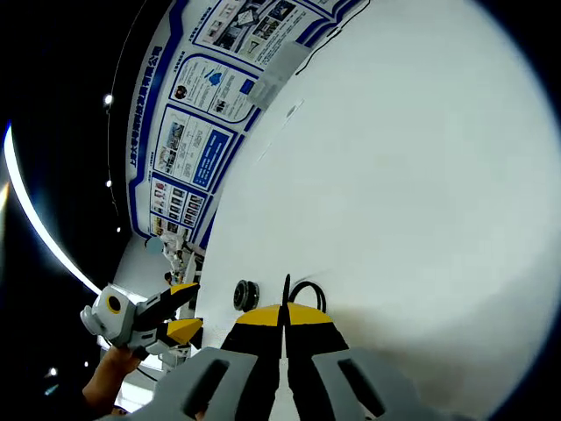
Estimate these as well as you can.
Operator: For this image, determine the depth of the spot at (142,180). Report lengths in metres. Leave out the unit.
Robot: 2.490
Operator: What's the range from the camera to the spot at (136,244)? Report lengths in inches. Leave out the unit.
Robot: 135.4
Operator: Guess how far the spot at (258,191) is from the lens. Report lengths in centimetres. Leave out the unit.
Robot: 38.3
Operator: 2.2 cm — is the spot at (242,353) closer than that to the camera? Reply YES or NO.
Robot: NO
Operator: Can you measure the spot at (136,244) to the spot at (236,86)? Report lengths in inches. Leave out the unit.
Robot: 162.9
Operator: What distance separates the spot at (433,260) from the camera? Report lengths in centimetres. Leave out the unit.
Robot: 6.8
